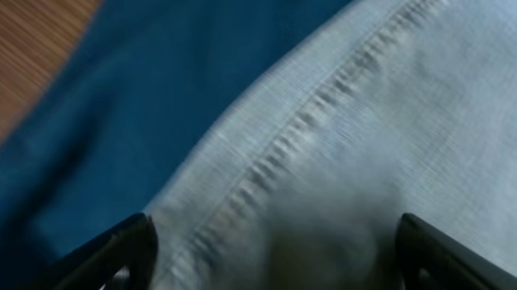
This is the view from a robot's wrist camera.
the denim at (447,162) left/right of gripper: Right.
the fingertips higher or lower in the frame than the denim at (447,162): Lower.
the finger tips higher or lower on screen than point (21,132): Lower.
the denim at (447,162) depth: 4 inches.
